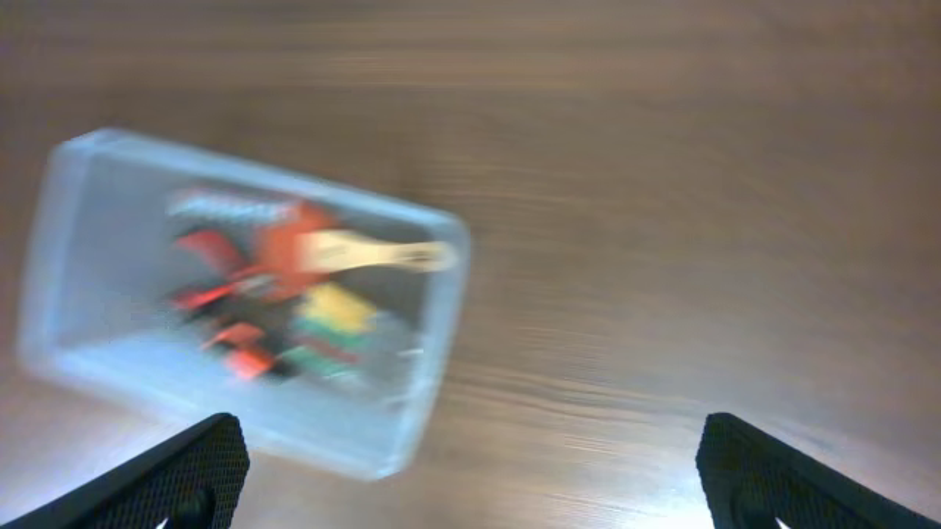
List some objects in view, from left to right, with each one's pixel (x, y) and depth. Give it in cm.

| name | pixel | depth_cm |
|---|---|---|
| clear plastic bin | [94, 316] | 47.5 |
| red plastic tool | [210, 246] | 45.1 |
| red plastic tool | [246, 359] | 44.5 |

